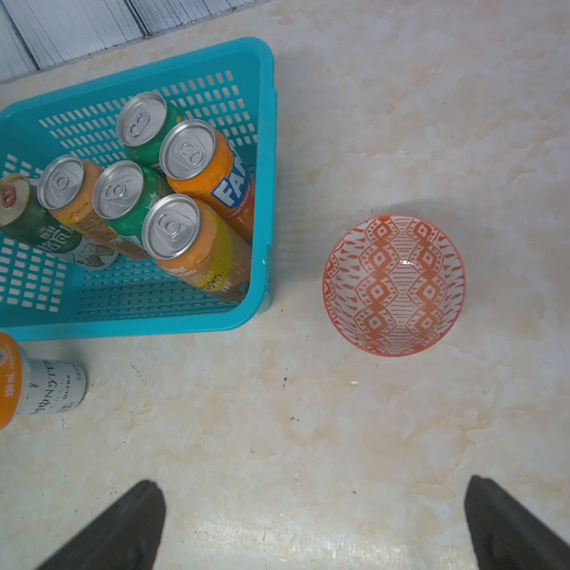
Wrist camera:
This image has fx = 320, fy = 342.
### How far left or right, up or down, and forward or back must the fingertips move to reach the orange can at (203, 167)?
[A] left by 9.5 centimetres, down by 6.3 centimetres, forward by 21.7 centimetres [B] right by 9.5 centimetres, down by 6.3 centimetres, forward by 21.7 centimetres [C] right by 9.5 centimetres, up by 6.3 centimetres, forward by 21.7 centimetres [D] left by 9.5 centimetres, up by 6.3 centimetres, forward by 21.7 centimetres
[D]

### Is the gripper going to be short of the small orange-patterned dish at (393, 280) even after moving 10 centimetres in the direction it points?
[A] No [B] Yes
[B]

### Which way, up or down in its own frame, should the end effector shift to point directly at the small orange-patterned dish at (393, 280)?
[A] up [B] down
[B]

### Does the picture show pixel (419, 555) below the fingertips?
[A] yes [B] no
[A]

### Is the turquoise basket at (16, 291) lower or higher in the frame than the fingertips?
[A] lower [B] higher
[B]

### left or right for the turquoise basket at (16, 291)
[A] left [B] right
[A]

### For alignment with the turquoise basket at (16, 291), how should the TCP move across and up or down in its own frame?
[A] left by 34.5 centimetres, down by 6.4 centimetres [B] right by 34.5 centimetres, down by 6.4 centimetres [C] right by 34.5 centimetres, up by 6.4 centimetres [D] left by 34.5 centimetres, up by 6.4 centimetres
[A]

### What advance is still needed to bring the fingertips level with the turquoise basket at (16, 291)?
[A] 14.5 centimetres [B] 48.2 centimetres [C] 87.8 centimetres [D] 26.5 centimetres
[D]

